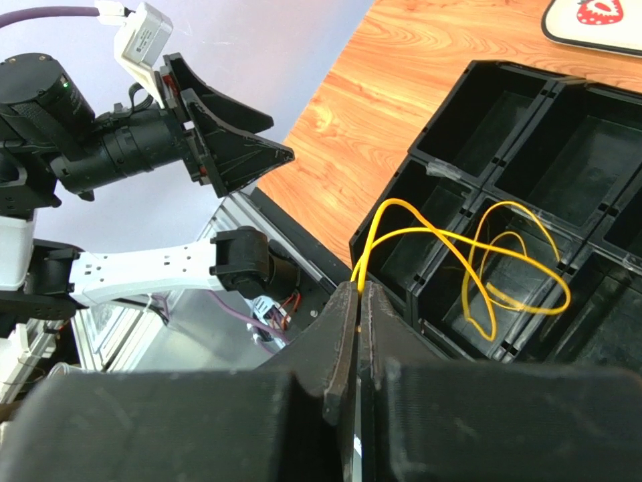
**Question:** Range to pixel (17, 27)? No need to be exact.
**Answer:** About 0.63m

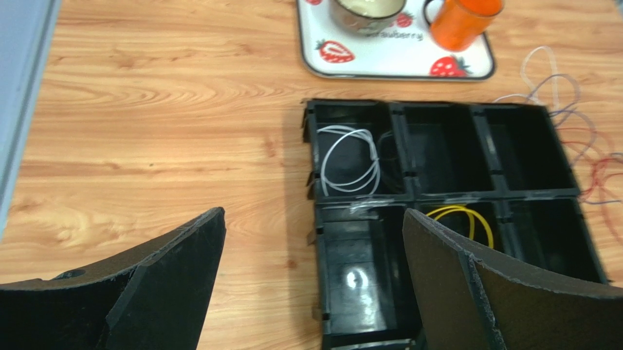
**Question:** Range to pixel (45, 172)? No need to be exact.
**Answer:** About 0.41m

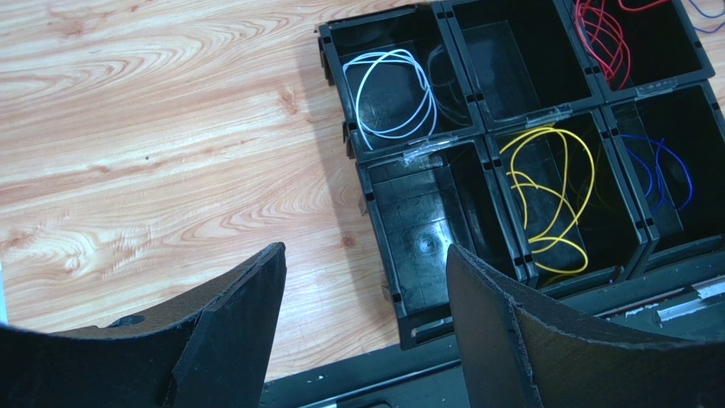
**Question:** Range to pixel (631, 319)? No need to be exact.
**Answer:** About 0.40m

